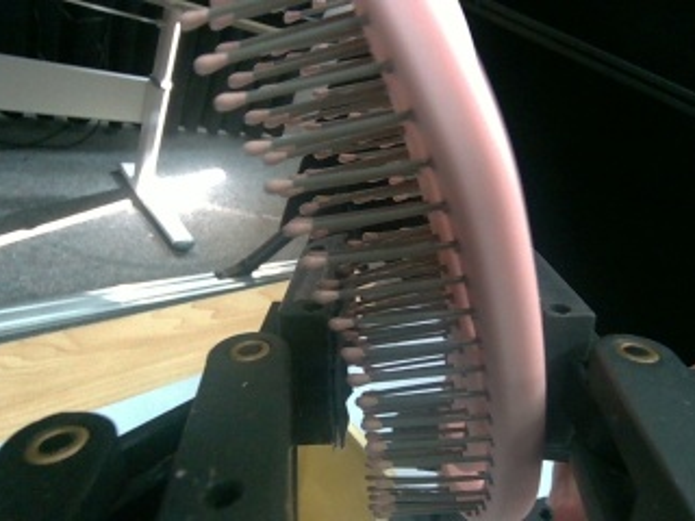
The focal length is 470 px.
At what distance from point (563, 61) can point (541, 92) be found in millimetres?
80

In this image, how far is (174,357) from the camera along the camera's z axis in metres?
0.408

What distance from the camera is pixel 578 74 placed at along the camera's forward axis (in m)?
1.056

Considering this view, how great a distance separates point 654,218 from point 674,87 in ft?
0.881

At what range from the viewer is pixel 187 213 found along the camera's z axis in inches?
67.63

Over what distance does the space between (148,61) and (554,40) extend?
1.417 metres

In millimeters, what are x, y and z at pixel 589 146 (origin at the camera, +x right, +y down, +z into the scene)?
(562, -265, 1062)

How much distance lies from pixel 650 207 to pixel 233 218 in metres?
1.364

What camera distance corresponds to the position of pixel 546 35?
3.568 ft

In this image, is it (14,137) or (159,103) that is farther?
(14,137)

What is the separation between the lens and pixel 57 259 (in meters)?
1.303

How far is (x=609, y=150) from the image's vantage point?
40.69 inches

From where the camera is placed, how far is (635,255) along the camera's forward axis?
1.029 metres

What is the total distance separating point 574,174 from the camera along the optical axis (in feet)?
3.604

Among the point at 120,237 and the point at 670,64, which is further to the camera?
the point at 120,237

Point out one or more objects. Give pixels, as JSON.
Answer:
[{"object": "bristles", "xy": [346, 218]}]

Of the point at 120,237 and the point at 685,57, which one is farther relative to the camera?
the point at 120,237

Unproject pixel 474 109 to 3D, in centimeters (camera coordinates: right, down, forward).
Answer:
(1.7, -2.0, 6.3)
